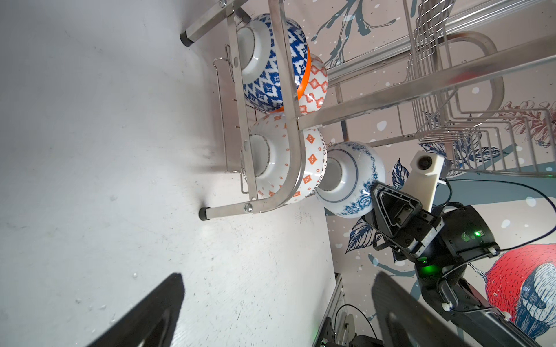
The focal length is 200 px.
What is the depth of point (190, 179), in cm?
24.7
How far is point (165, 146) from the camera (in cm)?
22.4
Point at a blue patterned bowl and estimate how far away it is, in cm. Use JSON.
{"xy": [354, 165], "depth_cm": 28.4}
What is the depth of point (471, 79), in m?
0.125
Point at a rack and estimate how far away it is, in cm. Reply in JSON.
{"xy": [433, 87], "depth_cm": 13.4}
